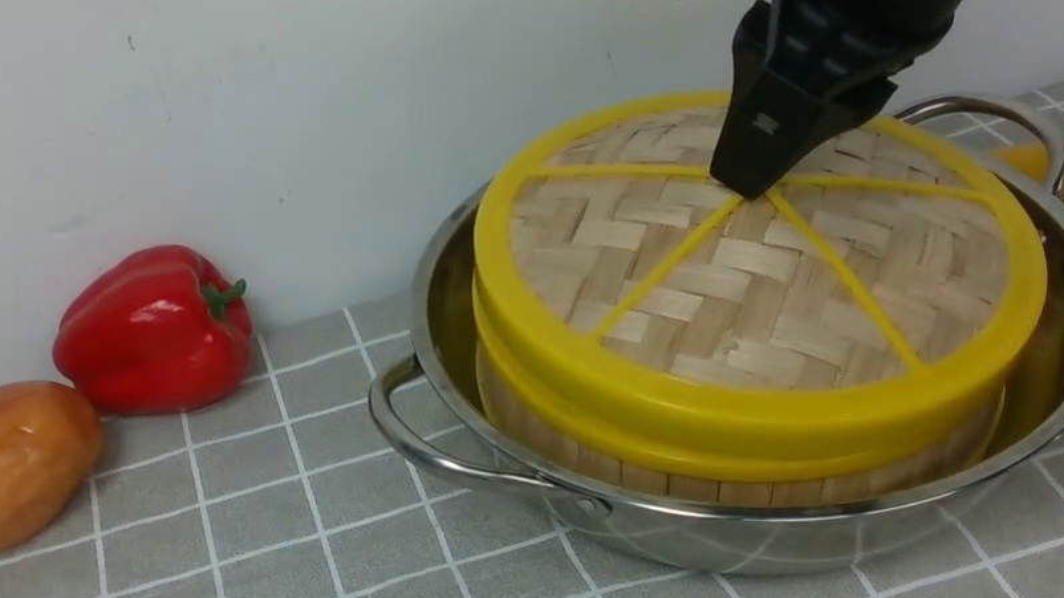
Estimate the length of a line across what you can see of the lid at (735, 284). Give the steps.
True span ~ 20.3 cm
Endpoints: (477, 268), (1041, 303)
Span in pixels = sqrt((1041 - 477)**2 + (303 - 268)**2) = 565 px
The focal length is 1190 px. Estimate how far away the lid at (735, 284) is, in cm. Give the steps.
Depth = focal length * true span / span in pixels = 1190 * 20.3 / 565 = 42.8 cm
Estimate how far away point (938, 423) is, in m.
0.413
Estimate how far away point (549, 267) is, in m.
0.466
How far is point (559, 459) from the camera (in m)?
0.453
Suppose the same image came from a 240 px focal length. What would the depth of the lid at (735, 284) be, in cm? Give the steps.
Depth = focal length * true span / span in pixels = 240 * 20.3 / 565 = 8.6 cm
